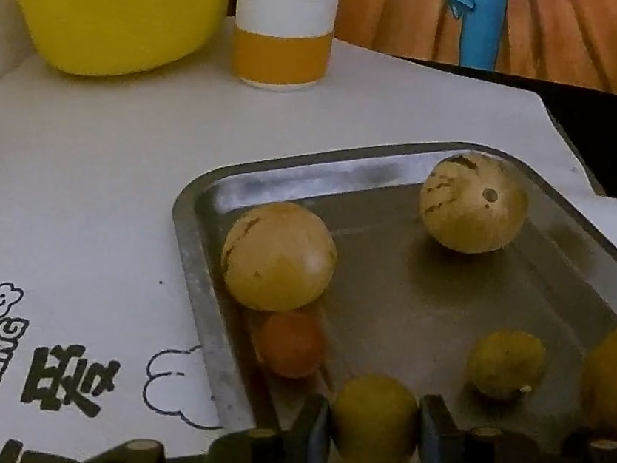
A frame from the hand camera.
Which way the striped melon moves to reach the yellow bowl at pixel [124, 16], left or right in the image: left.
In the image, the small yellowish fruit at pixel [505, 365] is, relative to the small orange tomato at pixel [289, 343], on the right.
If the small round yellow fruit at pixel [373, 423] were picked up and set down at the small yellowish fruit at pixel [505, 365], it would have traveled across the image to the right.
With the camera unmoved, the horizontal direction the metal tray at pixel [202, 238] must move in to be centred is right.
In this photo, the way the yellow bowl at pixel [124, 16] must go, left or right, to reach the white-and-orange jar is right.
the depth move for the white-and-orange jar to reach the small round yellow fruit at pixel [373, 423], relative to the camera, is closer
Pushing the small orange tomato at pixel [289, 343] to the yellow bowl at pixel [124, 16] moves it, in depth from the camera, farther
